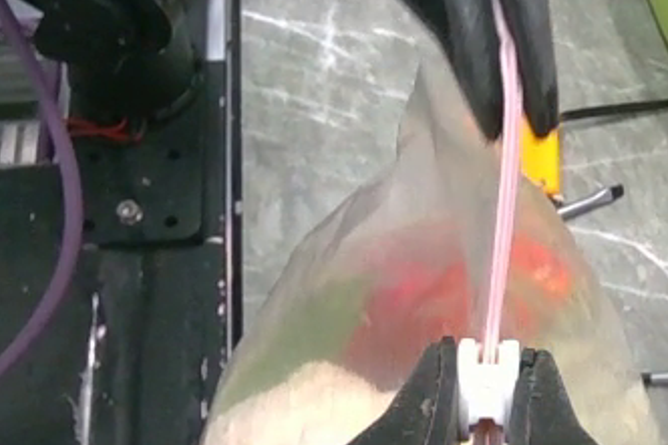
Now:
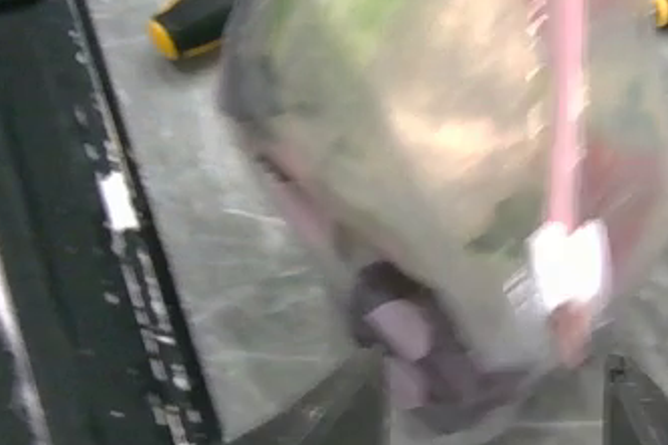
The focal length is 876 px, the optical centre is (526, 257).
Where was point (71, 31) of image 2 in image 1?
[221, 280]
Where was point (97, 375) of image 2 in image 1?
out of view
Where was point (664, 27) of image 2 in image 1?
out of view
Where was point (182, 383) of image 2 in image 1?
out of view
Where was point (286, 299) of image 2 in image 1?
out of view
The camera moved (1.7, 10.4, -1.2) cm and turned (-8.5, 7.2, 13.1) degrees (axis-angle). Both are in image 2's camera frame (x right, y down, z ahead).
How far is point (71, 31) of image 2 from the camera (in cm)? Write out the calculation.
Same point in image 1: (221, 280)
Lens distortion: small
With the camera's turn undone = (221, 280) rotated by (8.5, -7.2, -13.1) degrees = (91, 234)
Shift in y = 234 - 31 = 203 px
Pixels from centre = 234 - 257 = -23 px
Depth = (focal length * move down - pixels from centre * move ahead) / shift = (876 * 10.4 - (-23) * (-1.2)) / 203 = (9110.4 - 27.6) / 203 = 9082.8 / 203 = 44.7 cm
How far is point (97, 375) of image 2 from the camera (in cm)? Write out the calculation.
Same point in image 1: out of view, so can't triangulate
Depth ~ 38.9 cm
